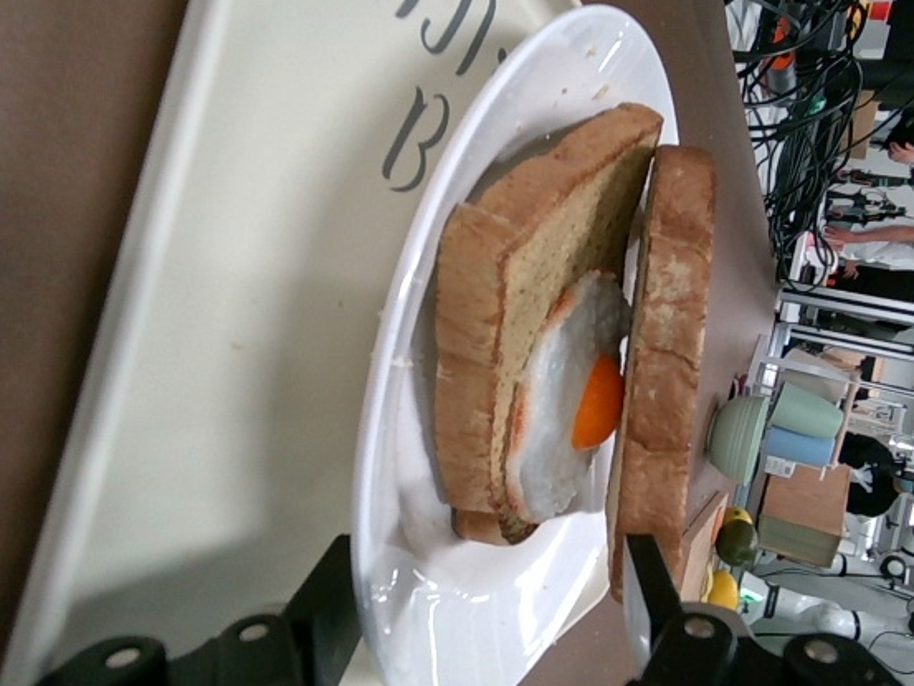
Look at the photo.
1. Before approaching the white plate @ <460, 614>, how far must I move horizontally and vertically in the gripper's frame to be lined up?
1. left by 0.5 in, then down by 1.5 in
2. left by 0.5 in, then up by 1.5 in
1
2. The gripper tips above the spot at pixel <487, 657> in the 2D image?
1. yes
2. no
1
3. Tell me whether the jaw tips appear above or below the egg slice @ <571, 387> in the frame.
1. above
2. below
2
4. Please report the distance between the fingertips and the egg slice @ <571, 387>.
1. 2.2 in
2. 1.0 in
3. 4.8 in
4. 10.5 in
1
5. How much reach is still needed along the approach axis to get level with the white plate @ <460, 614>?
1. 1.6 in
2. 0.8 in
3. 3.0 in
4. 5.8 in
1
